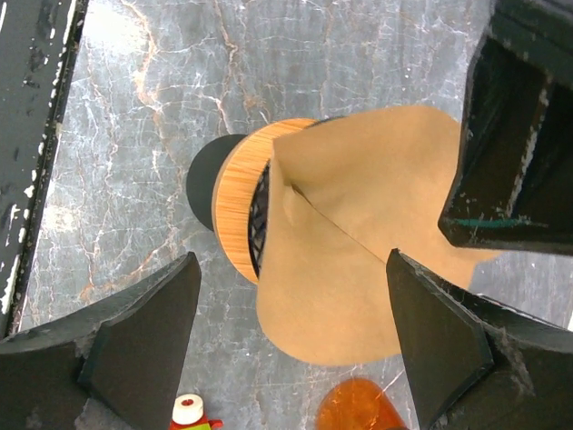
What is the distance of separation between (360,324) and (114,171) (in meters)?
0.241

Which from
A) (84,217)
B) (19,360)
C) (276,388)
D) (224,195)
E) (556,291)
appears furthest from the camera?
(556,291)

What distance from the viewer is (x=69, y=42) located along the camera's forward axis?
290 mm

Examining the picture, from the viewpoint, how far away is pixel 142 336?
9.5cm

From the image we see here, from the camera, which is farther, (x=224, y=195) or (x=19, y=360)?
(x=224, y=195)

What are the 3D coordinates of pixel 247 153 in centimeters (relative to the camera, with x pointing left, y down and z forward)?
(2.0, -3.2, 20.5)

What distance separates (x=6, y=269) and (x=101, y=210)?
0.258 feet

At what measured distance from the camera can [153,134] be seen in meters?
0.322

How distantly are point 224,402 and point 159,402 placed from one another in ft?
1.006

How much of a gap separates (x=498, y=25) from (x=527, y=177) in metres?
0.039

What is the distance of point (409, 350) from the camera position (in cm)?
12.1

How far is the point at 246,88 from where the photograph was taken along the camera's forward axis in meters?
0.344

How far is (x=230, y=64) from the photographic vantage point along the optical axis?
33.6 cm

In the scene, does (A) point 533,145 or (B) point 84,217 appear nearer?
(A) point 533,145

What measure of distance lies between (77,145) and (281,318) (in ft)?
0.785

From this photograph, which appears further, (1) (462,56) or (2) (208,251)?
(1) (462,56)

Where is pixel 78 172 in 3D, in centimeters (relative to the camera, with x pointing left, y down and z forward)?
(16.0, -3.3, 30.6)

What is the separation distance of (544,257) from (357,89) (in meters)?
0.375

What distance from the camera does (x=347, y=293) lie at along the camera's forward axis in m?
0.168

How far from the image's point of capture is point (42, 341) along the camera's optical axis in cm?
7.0

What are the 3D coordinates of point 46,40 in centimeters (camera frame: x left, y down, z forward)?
(17.2, -12.6, 28.5)

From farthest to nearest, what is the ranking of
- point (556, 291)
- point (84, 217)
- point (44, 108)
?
1. point (556, 291)
2. point (84, 217)
3. point (44, 108)

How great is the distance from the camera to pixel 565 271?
0.559 meters
